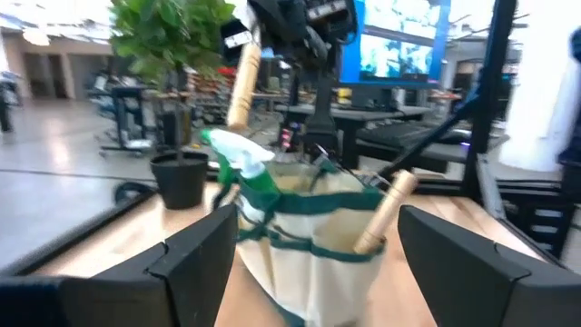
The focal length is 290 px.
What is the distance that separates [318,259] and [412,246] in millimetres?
164

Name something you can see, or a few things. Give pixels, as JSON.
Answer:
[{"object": "green spray bottle", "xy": [243, 168]}]

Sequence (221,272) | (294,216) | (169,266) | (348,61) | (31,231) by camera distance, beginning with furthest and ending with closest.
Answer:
(31,231), (348,61), (294,216), (221,272), (169,266)

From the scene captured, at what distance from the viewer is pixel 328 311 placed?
0.262 m

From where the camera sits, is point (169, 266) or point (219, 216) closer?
point (169, 266)

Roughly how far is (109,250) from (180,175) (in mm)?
173

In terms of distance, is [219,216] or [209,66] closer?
[219,216]

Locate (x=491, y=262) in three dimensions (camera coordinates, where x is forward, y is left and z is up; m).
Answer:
(0.064, -0.044, -0.021)

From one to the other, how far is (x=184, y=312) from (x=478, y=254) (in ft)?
0.227

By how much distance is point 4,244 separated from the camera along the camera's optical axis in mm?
1899

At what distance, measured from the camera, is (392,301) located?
34.2cm

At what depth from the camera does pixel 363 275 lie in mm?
257

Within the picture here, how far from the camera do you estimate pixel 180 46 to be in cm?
46.2

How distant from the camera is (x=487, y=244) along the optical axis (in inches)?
2.89

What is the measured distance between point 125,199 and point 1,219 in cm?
249.7

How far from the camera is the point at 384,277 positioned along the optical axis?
1.264 feet

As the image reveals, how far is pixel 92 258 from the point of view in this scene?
1.331 feet

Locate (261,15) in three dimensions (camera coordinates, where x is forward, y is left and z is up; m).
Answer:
(0.341, 0.037, 0.175)
